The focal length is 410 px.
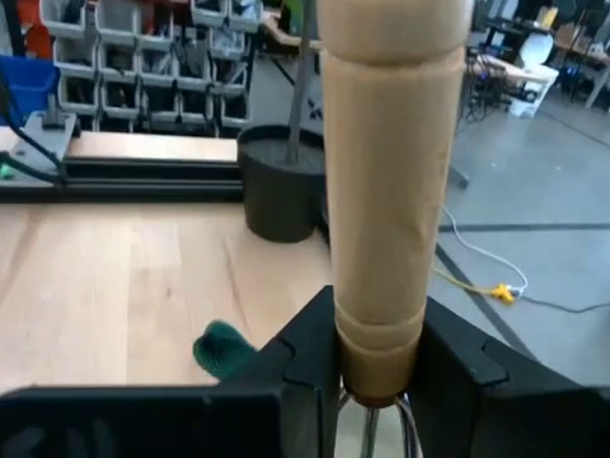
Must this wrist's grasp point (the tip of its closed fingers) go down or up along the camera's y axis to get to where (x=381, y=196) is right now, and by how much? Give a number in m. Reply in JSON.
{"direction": "up", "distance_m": 0.024}

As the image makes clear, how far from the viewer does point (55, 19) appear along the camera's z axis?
1.685 meters

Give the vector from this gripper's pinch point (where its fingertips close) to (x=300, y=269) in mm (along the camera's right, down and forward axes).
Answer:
(-20, 23, 321)

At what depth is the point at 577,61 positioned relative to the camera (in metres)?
5.210

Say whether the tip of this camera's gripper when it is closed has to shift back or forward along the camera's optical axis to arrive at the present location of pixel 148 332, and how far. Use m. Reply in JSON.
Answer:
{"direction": "forward", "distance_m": 0.224}

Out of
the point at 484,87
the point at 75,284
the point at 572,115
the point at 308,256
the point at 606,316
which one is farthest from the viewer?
the point at 572,115

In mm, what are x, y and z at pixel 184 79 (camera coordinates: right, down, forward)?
(-560, -701, 1948)

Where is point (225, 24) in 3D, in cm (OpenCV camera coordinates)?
(-35.5, -91.9, 185.9)

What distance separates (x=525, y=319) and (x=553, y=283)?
1.384 feet

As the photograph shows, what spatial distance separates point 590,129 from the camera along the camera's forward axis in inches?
189.86

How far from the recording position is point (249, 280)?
0.402 meters

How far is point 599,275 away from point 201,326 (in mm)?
2478

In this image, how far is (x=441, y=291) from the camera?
5.844ft

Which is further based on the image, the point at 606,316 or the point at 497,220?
the point at 497,220

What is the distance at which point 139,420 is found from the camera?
1.42 inches

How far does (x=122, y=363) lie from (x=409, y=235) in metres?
0.303

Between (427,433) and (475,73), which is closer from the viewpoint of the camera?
(427,433)

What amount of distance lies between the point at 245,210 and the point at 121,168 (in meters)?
0.161

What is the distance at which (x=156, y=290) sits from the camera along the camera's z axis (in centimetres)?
37.0

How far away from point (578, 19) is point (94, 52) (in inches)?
219.36

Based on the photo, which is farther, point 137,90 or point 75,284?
point 137,90

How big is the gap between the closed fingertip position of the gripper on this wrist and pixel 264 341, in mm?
254

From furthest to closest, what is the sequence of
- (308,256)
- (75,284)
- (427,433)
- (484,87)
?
(484,87) > (308,256) > (75,284) > (427,433)

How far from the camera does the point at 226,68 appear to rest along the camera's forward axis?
2.009 meters

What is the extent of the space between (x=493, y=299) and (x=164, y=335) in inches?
69.57

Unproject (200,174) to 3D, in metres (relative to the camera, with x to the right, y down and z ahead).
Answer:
(-0.131, -0.068, 0.522)

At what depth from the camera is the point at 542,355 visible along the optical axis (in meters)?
1.557
